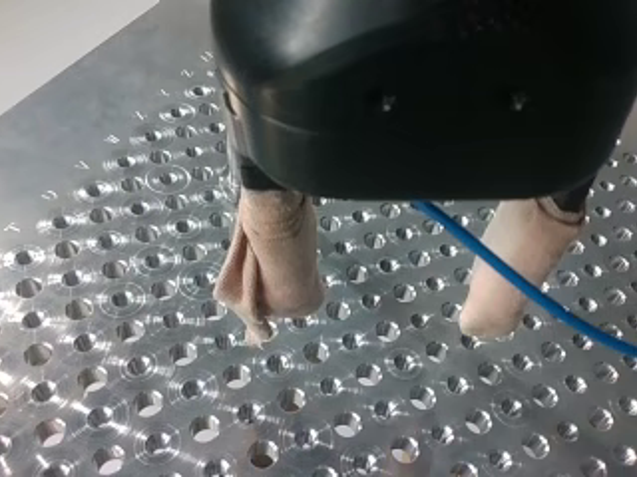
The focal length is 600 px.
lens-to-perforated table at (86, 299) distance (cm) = 22.0
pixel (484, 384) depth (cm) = 21.0
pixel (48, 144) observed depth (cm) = 27.1
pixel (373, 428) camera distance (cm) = 19.6
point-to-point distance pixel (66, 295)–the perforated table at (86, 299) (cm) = 0.7
